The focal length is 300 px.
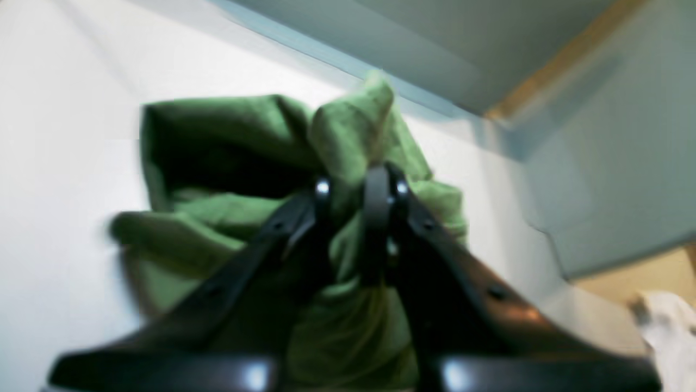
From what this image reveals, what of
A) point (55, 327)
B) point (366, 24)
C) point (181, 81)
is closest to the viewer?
point (55, 327)

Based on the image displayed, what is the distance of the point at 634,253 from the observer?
0.537 meters

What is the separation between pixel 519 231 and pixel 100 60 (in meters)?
0.722

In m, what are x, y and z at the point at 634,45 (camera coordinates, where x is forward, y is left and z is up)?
(0.588, -0.571, 0.312)

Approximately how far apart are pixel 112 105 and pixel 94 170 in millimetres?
91

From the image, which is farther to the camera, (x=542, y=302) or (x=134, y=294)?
(x=542, y=302)

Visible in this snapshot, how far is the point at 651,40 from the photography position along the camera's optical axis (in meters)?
0.566

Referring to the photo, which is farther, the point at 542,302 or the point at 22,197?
the point at 542,302

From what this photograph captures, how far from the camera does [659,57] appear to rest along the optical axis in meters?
0.551

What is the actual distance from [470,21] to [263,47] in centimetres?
40.0

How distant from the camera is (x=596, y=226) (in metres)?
0.593

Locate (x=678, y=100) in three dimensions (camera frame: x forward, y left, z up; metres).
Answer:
(0.518, -0.584, 0.176)

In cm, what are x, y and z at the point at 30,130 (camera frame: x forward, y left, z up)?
(28.8, 32.3, 6.9)

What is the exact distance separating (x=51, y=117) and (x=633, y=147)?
897 mm

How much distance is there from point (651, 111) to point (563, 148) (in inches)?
6.27

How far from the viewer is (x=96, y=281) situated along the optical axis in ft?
0.822

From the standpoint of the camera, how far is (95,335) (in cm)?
23.2

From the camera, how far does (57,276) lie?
0.792 feet

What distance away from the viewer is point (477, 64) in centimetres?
65.0

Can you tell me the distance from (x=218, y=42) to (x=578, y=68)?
767 mm

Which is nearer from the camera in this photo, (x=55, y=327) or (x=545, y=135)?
(x=55, y=327)

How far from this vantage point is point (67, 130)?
30.4cm

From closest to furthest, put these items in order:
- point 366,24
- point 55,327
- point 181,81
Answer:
point 55,327 < point 181,81 < point 366,24
